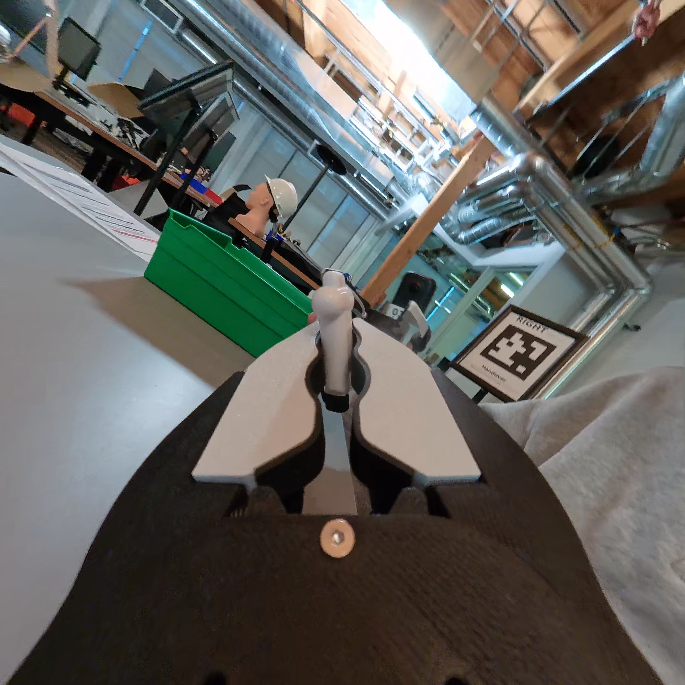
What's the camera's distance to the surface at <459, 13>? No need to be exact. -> Close to 247 cm.
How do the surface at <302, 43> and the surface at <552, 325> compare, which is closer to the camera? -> Looks like the surface at <552, 325>.
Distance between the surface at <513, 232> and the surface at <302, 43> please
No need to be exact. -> Approximately 415 cm.
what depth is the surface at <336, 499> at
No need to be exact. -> The depth is 27 cm.
